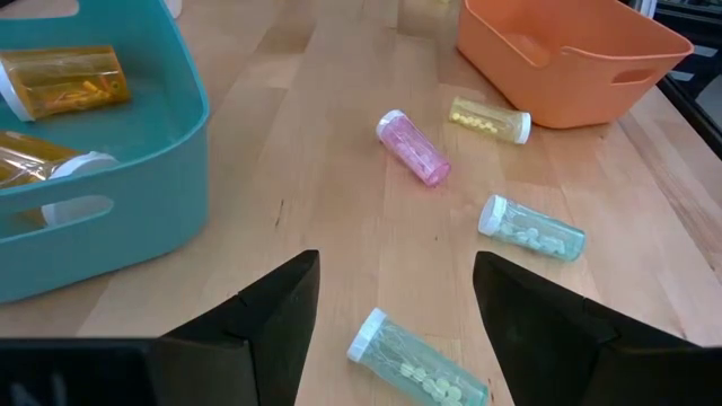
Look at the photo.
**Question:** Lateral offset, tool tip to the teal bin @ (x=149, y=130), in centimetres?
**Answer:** left by 17.2

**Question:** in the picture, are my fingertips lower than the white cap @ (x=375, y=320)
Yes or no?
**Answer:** no

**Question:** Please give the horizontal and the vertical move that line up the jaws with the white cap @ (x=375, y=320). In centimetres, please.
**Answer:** left by 0.5 / down by 5.8

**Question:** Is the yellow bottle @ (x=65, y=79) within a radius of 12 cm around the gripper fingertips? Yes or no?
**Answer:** no

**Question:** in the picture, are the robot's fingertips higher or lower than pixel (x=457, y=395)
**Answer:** higher

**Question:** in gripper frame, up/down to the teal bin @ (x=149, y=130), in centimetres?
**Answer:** up by 1.7

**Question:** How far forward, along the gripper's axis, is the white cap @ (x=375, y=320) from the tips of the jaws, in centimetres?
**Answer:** 5.3

